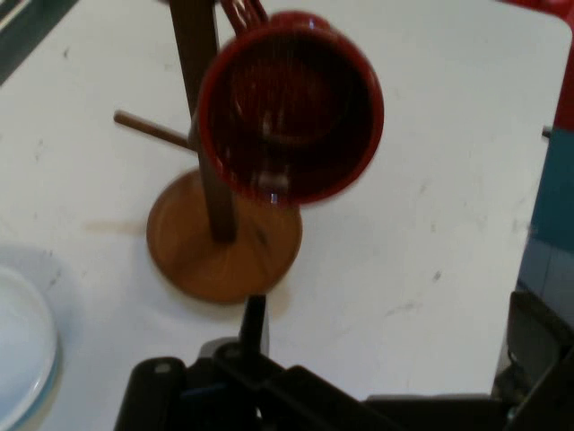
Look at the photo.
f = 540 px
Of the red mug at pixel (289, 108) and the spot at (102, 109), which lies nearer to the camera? the red mug at pixel (289, 108)
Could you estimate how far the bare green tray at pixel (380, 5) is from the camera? no bare green tray in this image
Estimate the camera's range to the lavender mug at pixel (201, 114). lavender mug not visible
